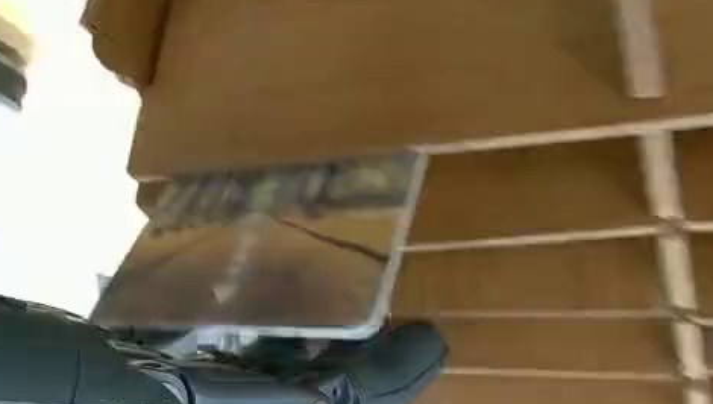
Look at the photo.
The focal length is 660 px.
The nearer to the camera, of the surface at (x=496, y=190) and the surface at (x=32, y=160), is the surface at (x=496, y=190).
Straight-line distance, the surface at (x=31, y=63) to the surface at (x=25, y=263): 334 cm.
The actual distance between the surface at (x=672, y=231) and the surface at (x=443, y=219) is close to 4 cm.
Measured from the camera, the surface at (x=25, y=263) is 318 cm away.
Looking at the surface at (x=672, y=231) and the surface at (x=648, y=289), what sits nearer the lens is the surface at (x=672, y=231).
The surface at (x=443, y=219) appears at a camera distance of 13 cm.
